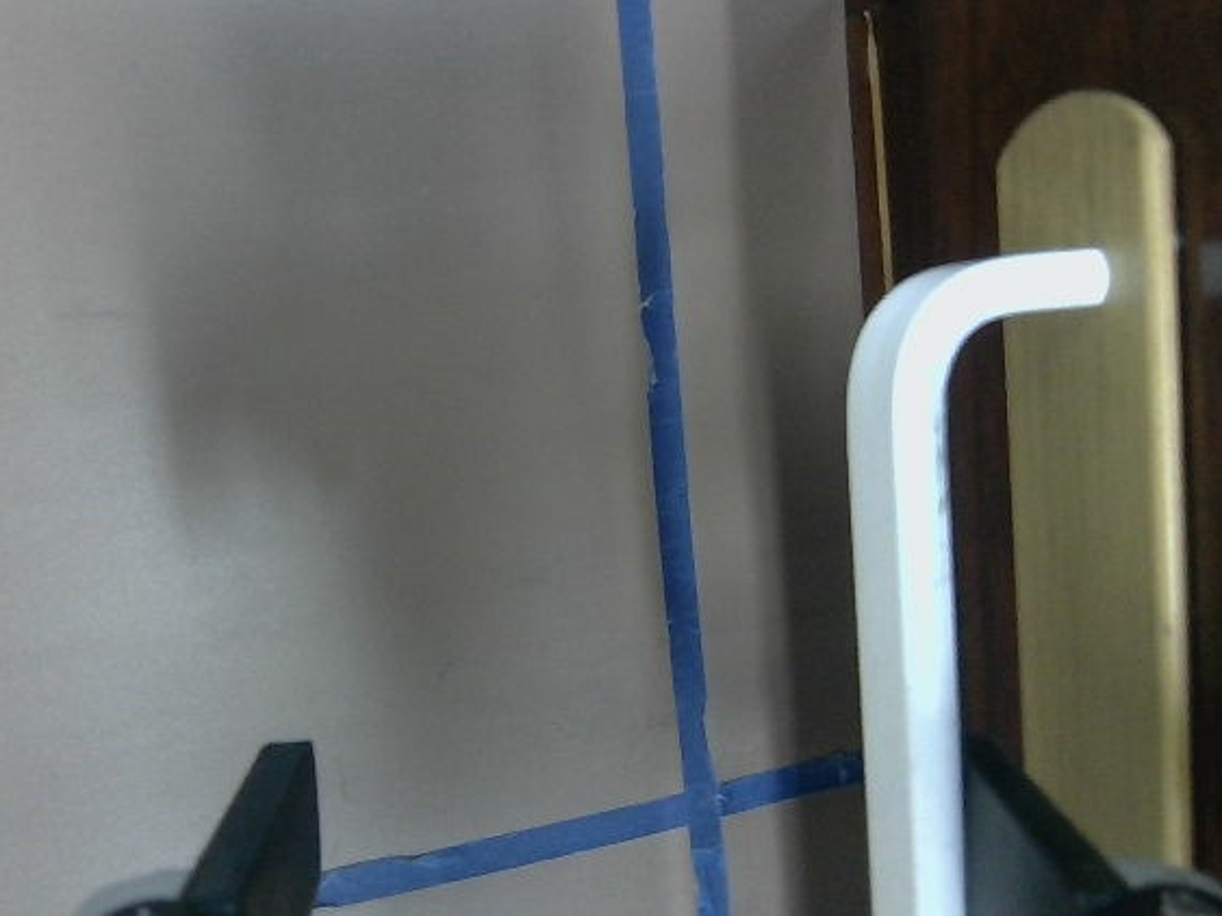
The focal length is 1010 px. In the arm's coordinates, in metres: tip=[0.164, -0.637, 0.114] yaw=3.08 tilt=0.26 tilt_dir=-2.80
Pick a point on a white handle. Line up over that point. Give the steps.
White handle: at (912, 339)
Where the gripper would land: (484, 606)
Gap right in the image ≈ 0.040 m
Gap up in the image ≈ 0.066 m
Image right, in the arm's axes = (cos(yaw), sin(yaw)) = (cos(3.08), sin(3.08)) = (-0.998, 0.062)
Image up, in the arm's axes = (-sin(yaw), cos(yaw)) = (-0.062, -0.998)
Move = gap right * image right + gap up * image up = 0.040 * (-0.998, 0.062) + 0.066 * (-0.062, -0.998) = (-0.044, -0.063) m
Goal = tip + move = (0.164, -0.637) + (-0.044, -0.063) = (0.120, -0.700) m
Distance to move = sqrt((-0.044)^2 + (-0.063)^2) = 0.077 m
Lined up to begin with (within 0.02 m)? 0.077 >= 0.02, so no
